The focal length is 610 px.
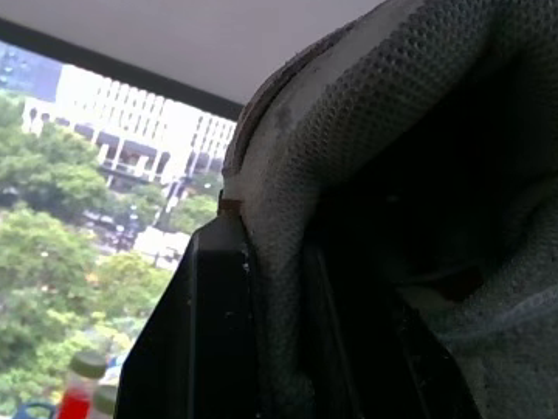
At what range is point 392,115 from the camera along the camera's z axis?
2.90 inches

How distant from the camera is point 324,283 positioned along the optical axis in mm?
75

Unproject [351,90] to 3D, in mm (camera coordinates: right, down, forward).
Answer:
(8, -14, 71)

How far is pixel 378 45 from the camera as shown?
7.1 centimetres

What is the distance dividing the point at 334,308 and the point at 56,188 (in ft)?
2.26

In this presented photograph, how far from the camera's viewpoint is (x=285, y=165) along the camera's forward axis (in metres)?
0.08

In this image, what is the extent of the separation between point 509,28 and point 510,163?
0.02 metres

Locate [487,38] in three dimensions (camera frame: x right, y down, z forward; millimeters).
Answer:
(24, -20, 74)

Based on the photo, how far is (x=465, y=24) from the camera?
0.234 ft

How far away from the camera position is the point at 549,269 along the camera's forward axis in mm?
89

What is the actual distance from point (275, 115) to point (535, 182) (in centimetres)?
4.0

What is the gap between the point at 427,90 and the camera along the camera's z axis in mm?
73

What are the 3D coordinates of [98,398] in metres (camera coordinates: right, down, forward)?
(-0.175, 0.183, 0.581)

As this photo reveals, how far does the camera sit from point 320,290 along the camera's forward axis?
75mm

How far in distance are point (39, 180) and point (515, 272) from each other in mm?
684

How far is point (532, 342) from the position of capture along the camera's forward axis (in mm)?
89

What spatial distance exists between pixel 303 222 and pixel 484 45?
0.099ft
